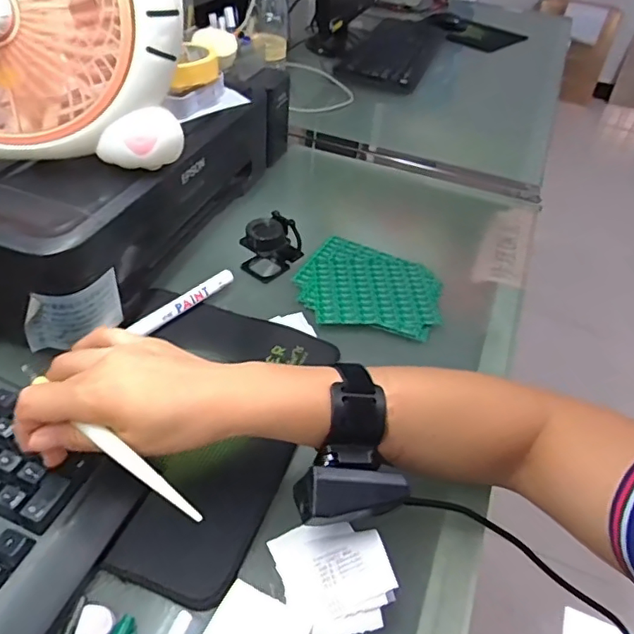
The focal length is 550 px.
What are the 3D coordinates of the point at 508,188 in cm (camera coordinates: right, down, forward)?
(27.5, -18.5, 78.6)

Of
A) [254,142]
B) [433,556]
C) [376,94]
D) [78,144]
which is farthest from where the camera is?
[376,94]

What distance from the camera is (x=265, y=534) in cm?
38.4

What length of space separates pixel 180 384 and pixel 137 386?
2.5cm

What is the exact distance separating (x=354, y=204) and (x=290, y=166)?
0.107m

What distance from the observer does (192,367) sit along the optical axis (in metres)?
0.353

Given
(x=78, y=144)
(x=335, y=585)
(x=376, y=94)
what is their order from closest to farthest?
(x=335, y=585), (x=78, y=144), (x=376, y=94)

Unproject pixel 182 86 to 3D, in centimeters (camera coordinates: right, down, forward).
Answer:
(-13.7, -23.5, 55.6)

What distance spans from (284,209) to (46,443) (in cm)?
52.8

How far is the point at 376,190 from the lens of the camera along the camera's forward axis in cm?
80.7

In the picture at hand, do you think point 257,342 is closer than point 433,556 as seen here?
No

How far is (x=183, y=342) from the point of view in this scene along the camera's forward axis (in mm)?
491

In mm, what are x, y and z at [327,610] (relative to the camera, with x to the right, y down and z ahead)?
(6, 178, 340)

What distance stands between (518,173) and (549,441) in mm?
634

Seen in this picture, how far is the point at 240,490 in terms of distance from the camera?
401 millimetres

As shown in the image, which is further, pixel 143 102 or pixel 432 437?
pixel 143 102

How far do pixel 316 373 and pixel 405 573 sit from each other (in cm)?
14.5

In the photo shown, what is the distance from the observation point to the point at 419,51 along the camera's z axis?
112.1cm

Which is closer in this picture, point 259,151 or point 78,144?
point 78,144

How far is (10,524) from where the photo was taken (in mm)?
343

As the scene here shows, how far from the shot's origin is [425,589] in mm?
368

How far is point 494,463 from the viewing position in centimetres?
37.3

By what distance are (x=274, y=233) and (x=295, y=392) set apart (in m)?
0.256
